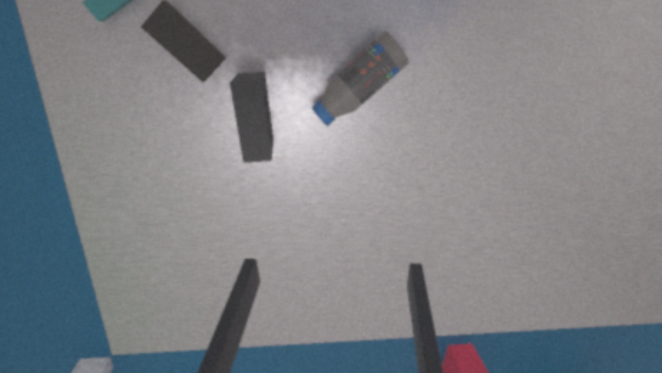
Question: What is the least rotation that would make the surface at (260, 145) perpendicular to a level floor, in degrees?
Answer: 90

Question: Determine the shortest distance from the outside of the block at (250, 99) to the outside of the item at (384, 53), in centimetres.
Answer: 5.0

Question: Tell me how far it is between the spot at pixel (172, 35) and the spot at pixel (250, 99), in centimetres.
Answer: 11.1

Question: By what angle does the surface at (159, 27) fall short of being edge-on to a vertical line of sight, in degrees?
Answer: 90

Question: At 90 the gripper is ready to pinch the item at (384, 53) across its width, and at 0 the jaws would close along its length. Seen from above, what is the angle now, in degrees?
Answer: 41

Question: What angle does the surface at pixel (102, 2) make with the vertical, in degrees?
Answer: 90

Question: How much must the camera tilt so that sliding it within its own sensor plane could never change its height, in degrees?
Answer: 25

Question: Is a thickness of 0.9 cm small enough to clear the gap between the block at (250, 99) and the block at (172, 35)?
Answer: yes

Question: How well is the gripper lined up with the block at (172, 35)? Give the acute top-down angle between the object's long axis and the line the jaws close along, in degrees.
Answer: 47

